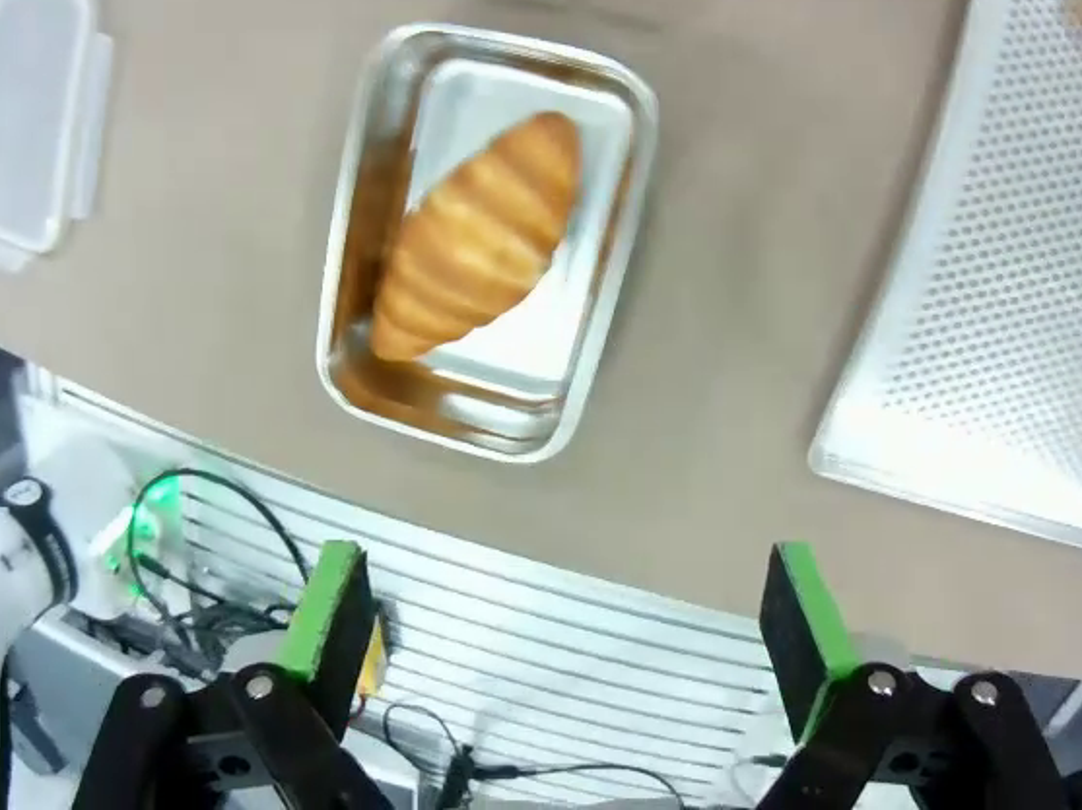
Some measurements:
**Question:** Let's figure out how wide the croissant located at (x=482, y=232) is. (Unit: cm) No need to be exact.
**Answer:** 6 centimetres

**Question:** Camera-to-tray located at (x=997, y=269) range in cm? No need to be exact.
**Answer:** 32 centimetres

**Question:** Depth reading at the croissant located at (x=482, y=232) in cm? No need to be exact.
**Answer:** 31 centimetres

